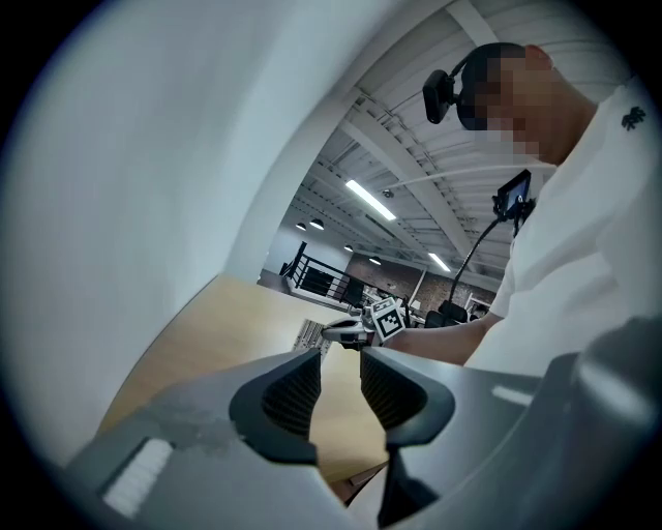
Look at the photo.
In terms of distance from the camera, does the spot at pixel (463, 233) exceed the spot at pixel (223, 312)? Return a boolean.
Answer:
true
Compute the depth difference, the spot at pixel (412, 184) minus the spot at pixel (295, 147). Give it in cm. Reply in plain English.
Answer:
The spot at pixel (412, 184) is farther by 91 cm.
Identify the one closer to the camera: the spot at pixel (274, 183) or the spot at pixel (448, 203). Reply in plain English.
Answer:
The spot at pixel (274, 183) sits closer.
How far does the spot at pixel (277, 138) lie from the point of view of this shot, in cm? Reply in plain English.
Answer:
About 68 cm.
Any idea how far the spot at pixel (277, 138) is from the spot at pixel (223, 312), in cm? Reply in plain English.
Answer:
Roughly 90 cm in a straight line.
